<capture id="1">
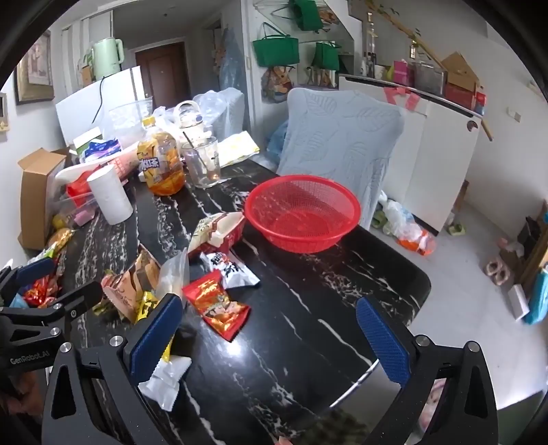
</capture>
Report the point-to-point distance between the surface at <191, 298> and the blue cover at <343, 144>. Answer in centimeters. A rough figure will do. 59
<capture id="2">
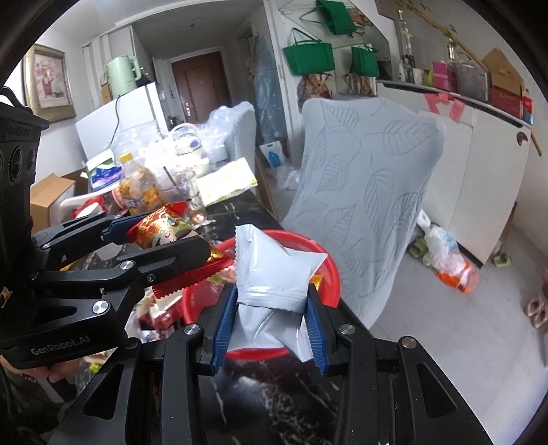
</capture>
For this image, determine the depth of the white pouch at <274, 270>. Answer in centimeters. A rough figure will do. 11
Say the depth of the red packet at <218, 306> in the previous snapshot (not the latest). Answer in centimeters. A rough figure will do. 23
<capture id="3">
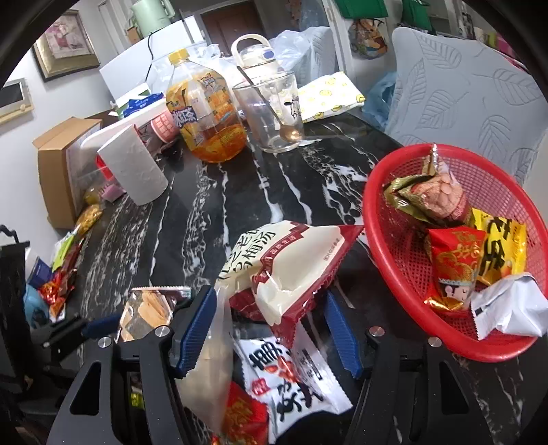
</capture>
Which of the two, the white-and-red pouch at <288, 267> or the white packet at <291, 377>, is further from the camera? white-and-red pouch
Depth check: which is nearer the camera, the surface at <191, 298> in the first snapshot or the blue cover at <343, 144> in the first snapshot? surface at <191, 298> in the first snapshot
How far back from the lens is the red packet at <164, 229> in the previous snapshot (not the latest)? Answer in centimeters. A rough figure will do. 12
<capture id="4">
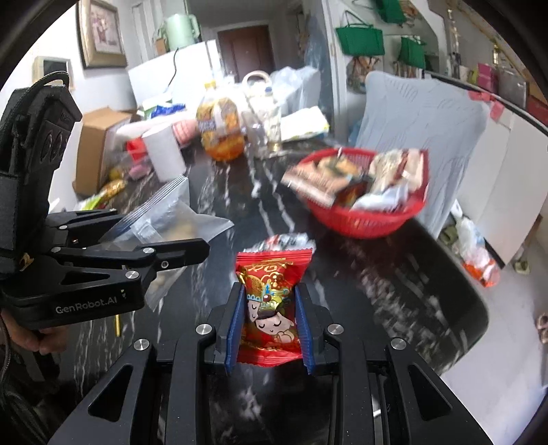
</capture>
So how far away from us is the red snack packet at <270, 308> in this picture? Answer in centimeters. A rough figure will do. 10
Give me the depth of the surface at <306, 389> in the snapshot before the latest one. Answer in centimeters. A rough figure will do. 9
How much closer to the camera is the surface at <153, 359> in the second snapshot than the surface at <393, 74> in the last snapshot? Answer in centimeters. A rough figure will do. 143
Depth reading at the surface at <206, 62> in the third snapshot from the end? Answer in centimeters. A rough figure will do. 271
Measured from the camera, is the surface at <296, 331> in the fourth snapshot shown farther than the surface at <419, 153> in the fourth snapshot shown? No
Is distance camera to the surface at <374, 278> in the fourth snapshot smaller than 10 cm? No
